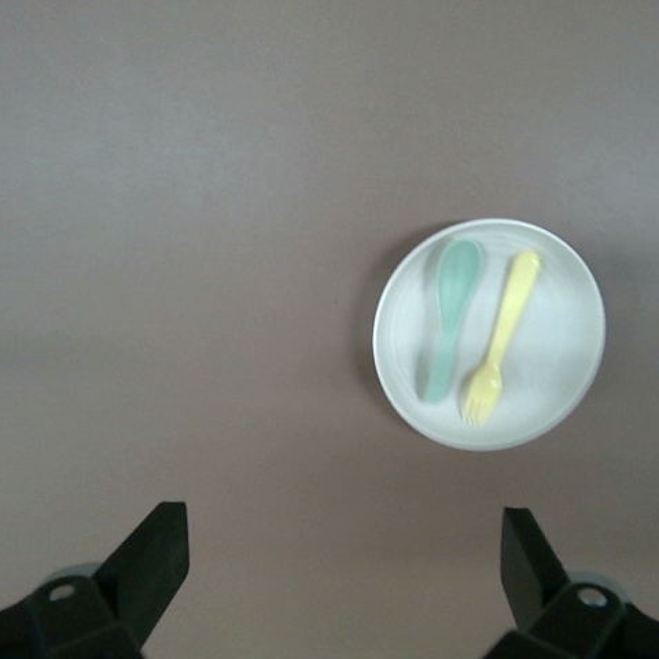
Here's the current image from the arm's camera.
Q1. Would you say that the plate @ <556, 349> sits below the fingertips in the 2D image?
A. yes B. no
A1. B

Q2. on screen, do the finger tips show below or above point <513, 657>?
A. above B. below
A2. A

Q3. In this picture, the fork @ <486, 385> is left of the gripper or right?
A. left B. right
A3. B

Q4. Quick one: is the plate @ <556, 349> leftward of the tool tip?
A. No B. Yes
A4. A

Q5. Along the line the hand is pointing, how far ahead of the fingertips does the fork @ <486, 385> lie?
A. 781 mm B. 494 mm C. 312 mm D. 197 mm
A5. C

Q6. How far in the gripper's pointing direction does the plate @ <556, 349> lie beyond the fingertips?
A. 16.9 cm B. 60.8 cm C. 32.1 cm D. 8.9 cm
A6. C

